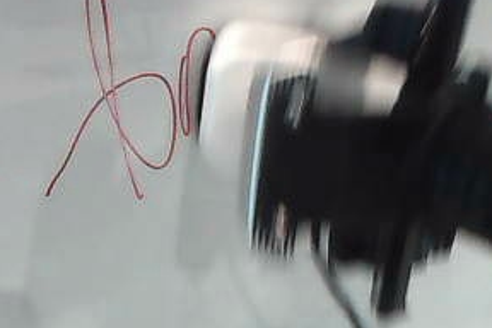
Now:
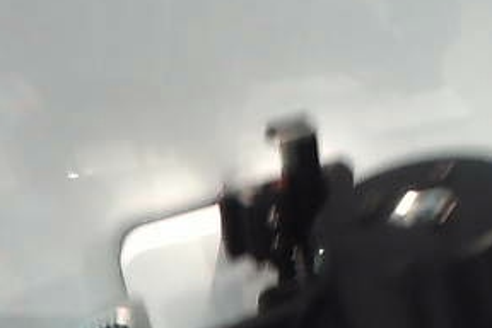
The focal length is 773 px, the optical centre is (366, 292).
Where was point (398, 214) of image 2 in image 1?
moved
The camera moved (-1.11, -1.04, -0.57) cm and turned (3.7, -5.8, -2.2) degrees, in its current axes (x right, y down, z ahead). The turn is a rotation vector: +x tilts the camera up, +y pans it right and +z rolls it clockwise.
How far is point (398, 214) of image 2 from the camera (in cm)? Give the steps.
In image 1: it moved, so can't triangulate
Estimated depth: about 21.8 cm
